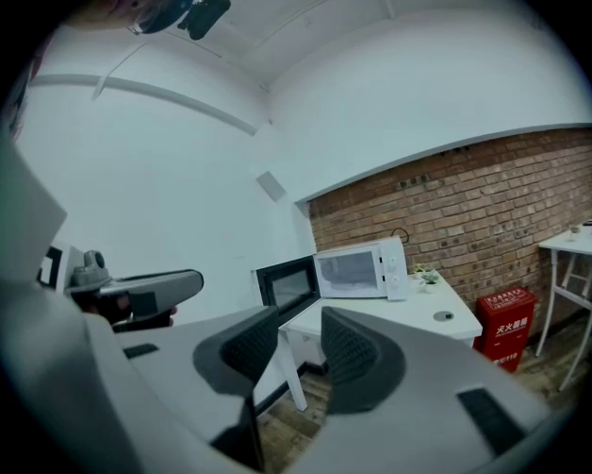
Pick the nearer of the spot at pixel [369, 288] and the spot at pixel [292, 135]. The spot at pixel [369, 288].
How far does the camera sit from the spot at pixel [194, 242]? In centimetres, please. ~63.5 cm.
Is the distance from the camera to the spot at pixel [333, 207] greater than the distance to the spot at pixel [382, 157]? Yes.
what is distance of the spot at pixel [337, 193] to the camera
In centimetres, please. ~104.6 cm.
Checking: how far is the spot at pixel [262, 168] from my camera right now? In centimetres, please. ~107.8 cm.
